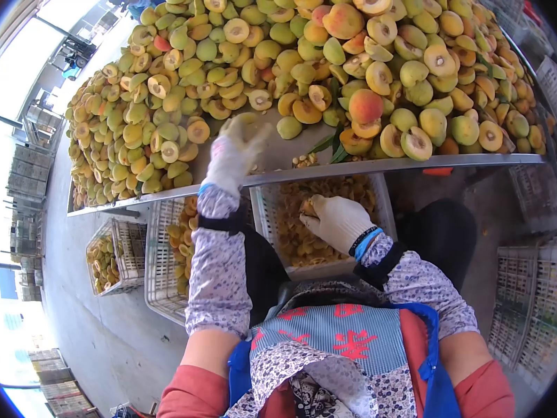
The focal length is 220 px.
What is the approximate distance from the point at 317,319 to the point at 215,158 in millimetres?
280

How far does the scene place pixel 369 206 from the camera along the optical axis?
2.117 feet

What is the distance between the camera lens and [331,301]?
0.365 m

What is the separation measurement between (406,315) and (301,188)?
55.9cm

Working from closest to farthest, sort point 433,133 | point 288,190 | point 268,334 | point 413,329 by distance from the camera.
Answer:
1. point 413,329
2. point 268,334
3. point 433,133
4. point 288,190

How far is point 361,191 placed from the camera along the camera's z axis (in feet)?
2.153

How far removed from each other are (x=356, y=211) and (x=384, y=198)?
203 millimetres

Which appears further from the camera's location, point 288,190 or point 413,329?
point 288,190

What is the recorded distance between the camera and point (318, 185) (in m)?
0.684

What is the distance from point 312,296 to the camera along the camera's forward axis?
37.6 cm

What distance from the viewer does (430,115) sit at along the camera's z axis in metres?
0.273

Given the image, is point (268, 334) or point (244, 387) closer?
point (244, 387)

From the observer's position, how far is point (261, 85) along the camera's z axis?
18.70 inches

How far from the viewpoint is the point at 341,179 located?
692 millimetres

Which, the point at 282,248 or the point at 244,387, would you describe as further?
the point at 282,248

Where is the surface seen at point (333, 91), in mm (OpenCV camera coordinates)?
(113, -238, 379)

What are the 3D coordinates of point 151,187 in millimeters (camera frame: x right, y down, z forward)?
(-328, -54, 486)

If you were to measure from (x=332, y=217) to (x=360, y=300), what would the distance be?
17.5cm

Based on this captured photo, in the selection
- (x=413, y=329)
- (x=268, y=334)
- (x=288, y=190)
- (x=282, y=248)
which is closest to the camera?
(x=413, y=329)

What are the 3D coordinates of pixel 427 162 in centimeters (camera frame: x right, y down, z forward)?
(26.3, -8.0, 30.4)

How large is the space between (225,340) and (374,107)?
43.2cm

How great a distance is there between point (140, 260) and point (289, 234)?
2.699 ft

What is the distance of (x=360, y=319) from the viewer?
239mm
